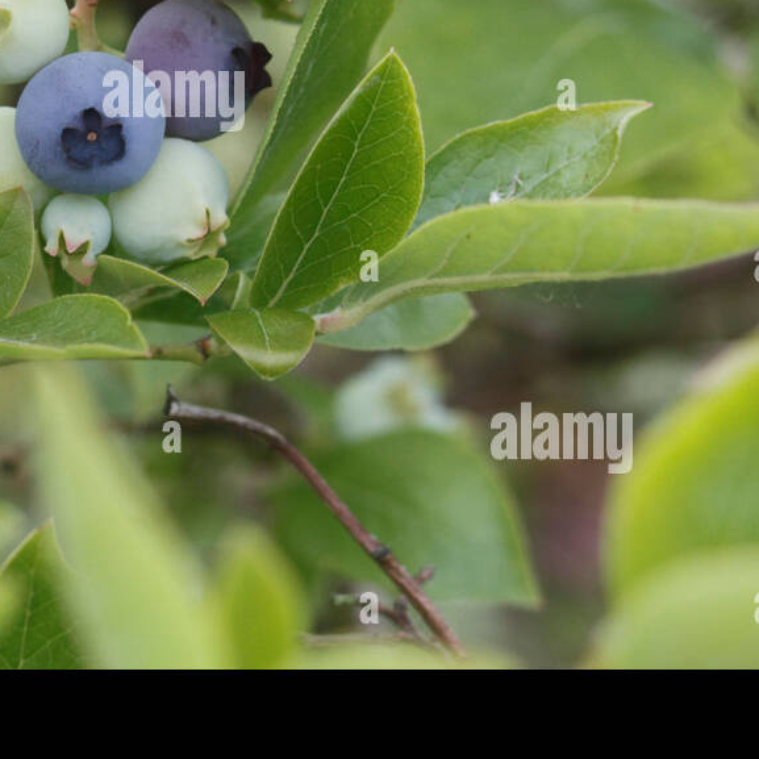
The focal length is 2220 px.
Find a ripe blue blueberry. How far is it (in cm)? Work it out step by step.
Position in the image: (88, 122)
Edges: (17, 109), (161, 138)
Size in pixels = √((161 − 17)² + (138 − 109)²) = 147 px
Physical size ≈ 1.3 cm
Distance from the camera = focal length × physical size ÷ size in pixels = 2220 × 1.3 ÷ 147 = 19.6 cm
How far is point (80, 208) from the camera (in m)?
0.204
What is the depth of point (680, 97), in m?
0.302
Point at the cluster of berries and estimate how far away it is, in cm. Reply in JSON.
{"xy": [103, 120], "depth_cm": 19.6}
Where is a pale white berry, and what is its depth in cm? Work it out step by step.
Position in the image: (174, 205)
Edges: (133, 257), (213, 154)
Size in pixels = √((213 − 133)² + (257 − 154)²) = 130 px
Physical size ≈ 1.2 cm
Distance from the camera = focal length × physical size ÷ size in pixels = 2220 × 1.2 ÷ 130 = 20.5 cm
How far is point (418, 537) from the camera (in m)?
0.264
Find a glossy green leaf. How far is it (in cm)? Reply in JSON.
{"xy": [576, 241], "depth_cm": 17.8}
